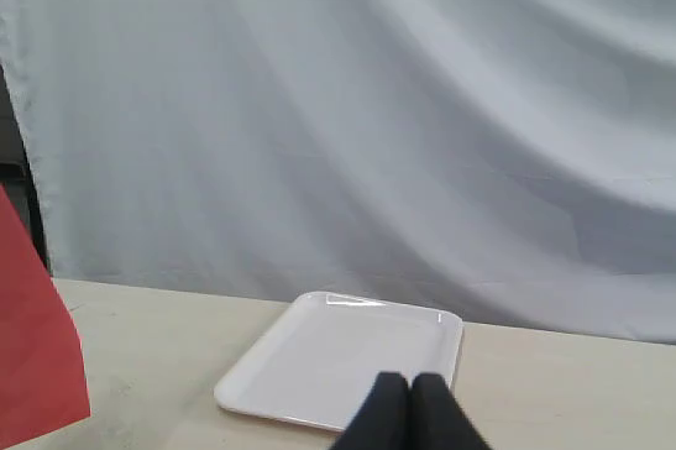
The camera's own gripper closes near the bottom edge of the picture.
Question: Which way must you shift to be aligned with the red flag: left or right?
Answer: Left

Question: fingertips to the red flag, forward component along the gripper's axis only?
Answer: 23.3 centimeters

